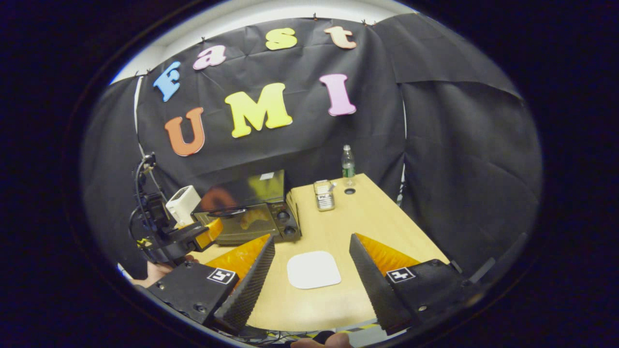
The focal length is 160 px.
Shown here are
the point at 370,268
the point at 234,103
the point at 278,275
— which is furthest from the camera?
the point at 234,103

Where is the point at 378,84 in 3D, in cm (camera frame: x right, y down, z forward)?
(42.5, -66.2, 73.3)

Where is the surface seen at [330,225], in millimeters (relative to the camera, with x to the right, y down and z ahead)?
(72, 200, 546)

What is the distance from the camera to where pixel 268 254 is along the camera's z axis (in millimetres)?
118

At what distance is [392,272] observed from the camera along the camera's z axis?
6.4cm

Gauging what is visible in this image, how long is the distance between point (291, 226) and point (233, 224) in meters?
0.198

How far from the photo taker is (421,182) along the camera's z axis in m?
0.840

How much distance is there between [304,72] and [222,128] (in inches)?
23.55

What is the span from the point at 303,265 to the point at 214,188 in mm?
478

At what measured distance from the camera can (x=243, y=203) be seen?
1.396 ft

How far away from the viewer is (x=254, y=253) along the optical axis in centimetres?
10.5

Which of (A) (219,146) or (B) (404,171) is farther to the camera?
(B) (404,171)

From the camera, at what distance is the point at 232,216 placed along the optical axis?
419 mm

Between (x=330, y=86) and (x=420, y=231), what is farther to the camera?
(x=330, y=86)

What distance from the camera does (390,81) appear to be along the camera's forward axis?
28.33 inches

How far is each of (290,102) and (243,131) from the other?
1.064 feet

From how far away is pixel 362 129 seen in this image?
0.856 m
